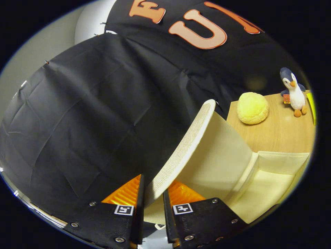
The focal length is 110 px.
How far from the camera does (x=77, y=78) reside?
0.48 meters

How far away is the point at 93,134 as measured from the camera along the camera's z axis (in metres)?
0.52

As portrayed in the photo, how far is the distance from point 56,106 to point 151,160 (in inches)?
27.25

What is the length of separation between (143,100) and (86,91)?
1.189ft

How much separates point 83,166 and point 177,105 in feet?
2.57

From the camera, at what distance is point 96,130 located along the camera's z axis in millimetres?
526

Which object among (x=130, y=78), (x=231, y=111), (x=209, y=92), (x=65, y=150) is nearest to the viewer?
(x=65, y=150)

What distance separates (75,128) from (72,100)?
0.19m

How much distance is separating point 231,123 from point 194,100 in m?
0.39

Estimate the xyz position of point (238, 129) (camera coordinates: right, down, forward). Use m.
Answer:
(0.359, 0.023, 0.469)

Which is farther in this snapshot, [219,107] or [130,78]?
[219,107]

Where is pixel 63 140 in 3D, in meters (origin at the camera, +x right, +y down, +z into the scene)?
(-0.543, 0.093, 0.417)

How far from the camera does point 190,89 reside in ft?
2.69

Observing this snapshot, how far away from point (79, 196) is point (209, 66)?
133.2cm

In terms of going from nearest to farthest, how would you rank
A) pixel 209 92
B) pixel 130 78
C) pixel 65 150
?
pixel 65 150 → pixel 130 78 → pixel 209 92

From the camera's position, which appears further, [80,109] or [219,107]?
[219,107]

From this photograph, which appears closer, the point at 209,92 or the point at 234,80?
the point at 234,80

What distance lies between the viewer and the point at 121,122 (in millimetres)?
602

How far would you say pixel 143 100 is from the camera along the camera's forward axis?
0.69m

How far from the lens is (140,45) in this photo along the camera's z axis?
0.66 m

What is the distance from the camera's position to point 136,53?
67.3 centimetres

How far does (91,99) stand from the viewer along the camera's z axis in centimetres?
52.5

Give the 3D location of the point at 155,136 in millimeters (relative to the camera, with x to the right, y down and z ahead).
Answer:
(-61, 85, 701)
